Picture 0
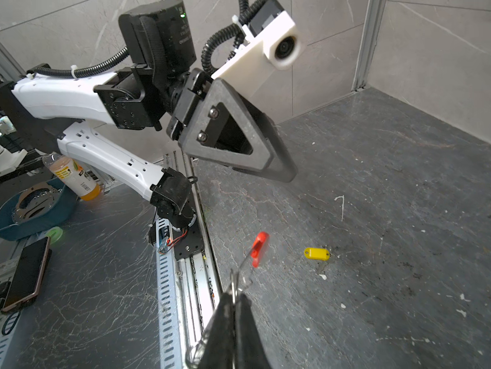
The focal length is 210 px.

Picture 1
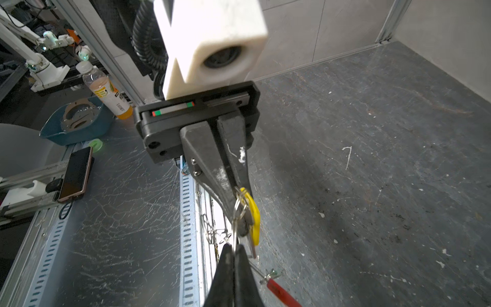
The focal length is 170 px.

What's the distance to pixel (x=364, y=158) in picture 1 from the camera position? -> 430 mm
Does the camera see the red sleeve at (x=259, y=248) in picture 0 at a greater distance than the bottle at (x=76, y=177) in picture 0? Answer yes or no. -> no
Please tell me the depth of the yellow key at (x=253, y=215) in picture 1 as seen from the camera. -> 122 mm
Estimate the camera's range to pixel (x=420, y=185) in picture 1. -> 378 mm
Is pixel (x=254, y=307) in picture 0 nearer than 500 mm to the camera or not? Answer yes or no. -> yes
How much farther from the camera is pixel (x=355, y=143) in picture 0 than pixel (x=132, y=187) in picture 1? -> 110 mm
